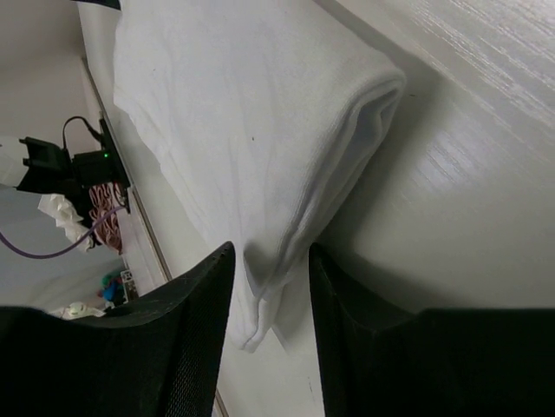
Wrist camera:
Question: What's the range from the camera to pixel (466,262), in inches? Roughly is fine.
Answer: Maybe 4 in.

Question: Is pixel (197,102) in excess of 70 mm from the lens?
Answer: yes

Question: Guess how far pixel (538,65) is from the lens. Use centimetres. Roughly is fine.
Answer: About 7 cm.

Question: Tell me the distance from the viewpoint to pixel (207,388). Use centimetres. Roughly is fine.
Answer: Roughly 10 cm from the viewpoint.

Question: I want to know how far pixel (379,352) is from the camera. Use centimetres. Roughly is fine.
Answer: I'd say 5 cm.

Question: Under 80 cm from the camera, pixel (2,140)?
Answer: yes

